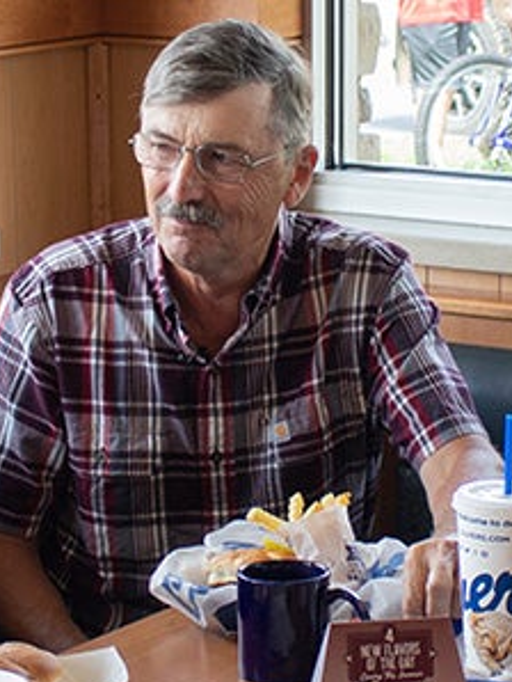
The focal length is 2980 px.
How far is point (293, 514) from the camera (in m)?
2.85
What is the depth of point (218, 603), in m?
2.81
